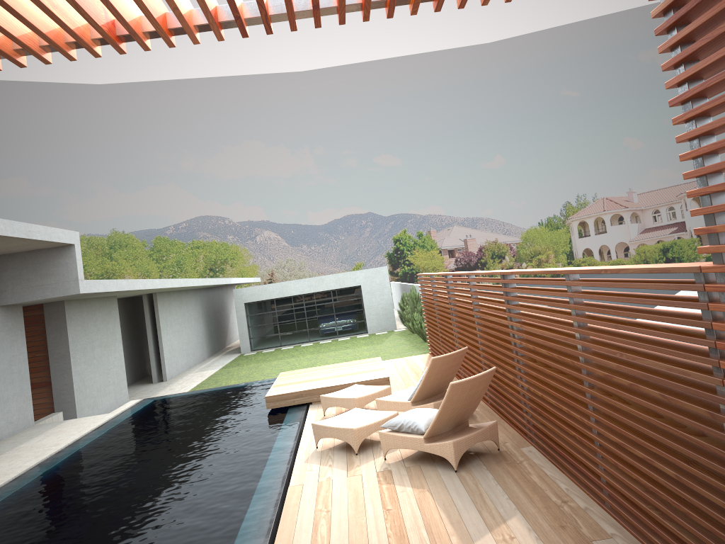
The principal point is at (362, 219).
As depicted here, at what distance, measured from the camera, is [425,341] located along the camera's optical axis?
21.0 m

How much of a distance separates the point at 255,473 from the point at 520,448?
2796 millimetres

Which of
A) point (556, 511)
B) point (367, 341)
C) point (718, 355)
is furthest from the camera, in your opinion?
point (367, 341)

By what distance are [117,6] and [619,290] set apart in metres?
36.7

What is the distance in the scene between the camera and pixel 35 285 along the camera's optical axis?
11.5 meters

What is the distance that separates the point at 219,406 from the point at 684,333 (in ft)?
30.6

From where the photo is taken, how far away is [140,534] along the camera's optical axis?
5.43m

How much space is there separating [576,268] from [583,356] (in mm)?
630

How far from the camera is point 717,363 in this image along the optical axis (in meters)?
2.81

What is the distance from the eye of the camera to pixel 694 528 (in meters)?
3.25

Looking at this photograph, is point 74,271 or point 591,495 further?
point 74,271

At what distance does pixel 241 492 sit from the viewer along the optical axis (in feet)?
20.2

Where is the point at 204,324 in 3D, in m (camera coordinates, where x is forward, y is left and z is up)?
(27.56, 6.94, -4.64)

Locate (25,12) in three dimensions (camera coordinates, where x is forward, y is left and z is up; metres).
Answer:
(2.38, 1.28, 0.79)

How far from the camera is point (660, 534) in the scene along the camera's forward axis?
3.64m

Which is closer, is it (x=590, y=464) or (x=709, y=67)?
(x=709, y=67)

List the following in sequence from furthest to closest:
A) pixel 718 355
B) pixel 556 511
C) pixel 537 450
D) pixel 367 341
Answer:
pixel 367 341 → pixel 537 450 → pixel 556 511 → pixel 718 355

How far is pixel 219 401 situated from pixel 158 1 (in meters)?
10.1

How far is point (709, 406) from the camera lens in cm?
302

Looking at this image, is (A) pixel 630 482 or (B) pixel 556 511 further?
(B) pixel 556 511

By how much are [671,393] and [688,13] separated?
6.41ft

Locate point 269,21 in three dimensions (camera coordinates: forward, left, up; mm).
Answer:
(2727, 406, 862)

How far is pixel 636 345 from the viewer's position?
3588 mm
